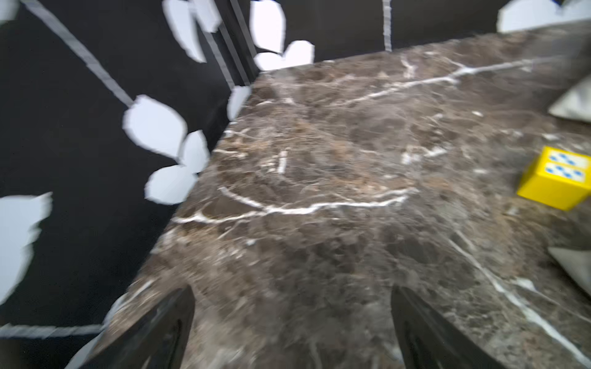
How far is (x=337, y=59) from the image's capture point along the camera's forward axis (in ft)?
1.427

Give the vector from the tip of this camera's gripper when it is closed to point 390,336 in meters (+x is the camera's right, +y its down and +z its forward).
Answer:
(0.071, 0.054, 0.052)

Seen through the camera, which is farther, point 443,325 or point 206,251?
point 206,251

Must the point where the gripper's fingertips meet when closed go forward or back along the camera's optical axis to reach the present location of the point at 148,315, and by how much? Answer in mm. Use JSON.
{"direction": "back", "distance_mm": 21}

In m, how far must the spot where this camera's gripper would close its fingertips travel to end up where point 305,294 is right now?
0.094

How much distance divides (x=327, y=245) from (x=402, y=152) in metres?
0.133

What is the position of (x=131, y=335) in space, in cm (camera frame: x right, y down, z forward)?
(-5.0, 4.6, 6.5)

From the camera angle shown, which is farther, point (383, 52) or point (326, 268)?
point (383, 52)

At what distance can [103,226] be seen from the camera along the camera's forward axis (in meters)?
0.255

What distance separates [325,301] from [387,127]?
206 mm

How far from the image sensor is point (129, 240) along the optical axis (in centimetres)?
28.1

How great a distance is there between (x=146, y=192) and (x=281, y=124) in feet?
0.720

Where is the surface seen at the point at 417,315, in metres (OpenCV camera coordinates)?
(0.049, 0.049, 0.080)

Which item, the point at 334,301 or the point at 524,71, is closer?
the point at 334,301

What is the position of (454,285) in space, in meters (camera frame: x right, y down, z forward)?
(0.121, 0.074, 0.153)

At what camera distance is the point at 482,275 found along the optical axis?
15.2 centimetres

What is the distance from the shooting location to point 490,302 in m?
0.142

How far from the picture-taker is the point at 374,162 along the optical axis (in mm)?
239

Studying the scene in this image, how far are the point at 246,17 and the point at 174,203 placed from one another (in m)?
0.370

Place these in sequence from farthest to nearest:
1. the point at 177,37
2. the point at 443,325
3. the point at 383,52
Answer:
the point at 383,52 → the point at 177,37 → the point at 443,325

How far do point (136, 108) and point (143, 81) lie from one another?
0.038 meters

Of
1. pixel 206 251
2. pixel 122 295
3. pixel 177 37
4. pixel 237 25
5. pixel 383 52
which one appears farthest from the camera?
pixel 237 25

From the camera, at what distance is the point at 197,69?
368 mm

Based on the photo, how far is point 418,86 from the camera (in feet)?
0.957

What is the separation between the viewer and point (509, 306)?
0.138 m

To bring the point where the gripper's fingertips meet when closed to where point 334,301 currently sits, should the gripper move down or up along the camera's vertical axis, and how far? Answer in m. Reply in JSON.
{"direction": "down", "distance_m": 0.043}
